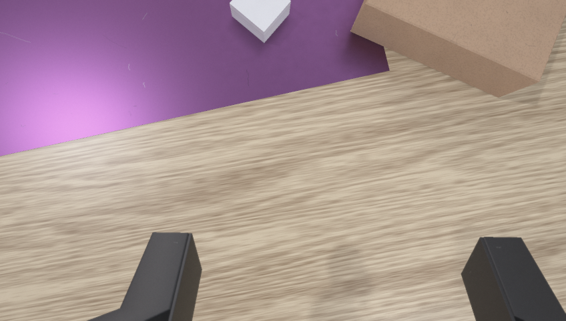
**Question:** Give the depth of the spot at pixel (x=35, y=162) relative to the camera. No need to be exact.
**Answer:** 24 centimetres.

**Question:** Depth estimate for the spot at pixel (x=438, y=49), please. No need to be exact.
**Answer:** 22 centimetres.

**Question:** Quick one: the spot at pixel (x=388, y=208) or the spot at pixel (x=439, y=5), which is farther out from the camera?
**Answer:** The spot at pixel (x=388, y=208).

